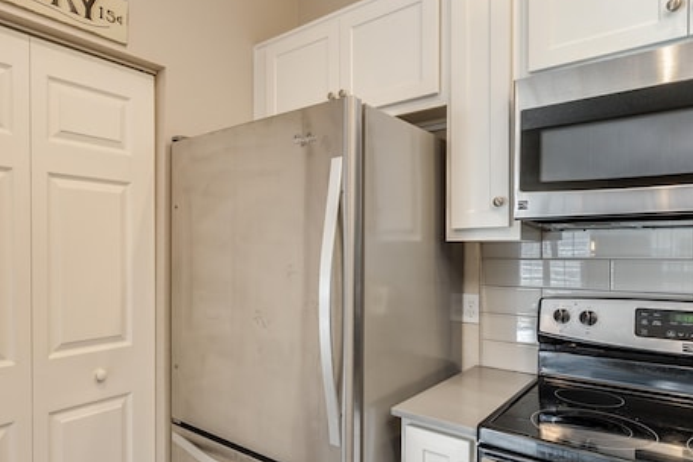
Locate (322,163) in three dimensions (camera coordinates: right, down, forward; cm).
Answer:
(-7, -19, 132)

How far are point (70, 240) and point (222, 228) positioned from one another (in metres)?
0.51

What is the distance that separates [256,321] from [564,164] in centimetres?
100

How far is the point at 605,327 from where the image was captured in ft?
5.11

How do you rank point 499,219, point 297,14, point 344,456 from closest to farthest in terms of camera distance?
point 344,456 < point 499,219 < point 297,14

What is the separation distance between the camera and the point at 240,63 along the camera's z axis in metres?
2.07

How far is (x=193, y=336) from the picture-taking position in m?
1.64

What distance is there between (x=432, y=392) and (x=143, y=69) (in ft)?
5.08

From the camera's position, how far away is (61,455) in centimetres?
143

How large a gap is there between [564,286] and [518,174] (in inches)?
20.7

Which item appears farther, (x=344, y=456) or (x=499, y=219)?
(x=499, y=219)

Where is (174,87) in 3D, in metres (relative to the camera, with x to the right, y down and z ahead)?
(-0.67, -0.55, 1.78)

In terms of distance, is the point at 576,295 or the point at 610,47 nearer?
the point at 610,47

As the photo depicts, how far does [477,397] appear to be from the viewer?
149 cm

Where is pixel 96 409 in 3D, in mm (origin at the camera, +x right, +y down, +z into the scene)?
(-877, 627, 1532)

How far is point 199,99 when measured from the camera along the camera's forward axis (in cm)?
188

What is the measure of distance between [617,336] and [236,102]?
165 centimetres

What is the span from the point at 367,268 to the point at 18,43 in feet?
4.13

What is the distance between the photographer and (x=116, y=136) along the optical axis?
1.63 m

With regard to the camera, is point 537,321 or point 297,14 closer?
point 537,321

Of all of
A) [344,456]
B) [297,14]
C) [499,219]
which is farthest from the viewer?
[297,14]

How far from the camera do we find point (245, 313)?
1.47 m

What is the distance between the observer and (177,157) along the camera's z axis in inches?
68.0
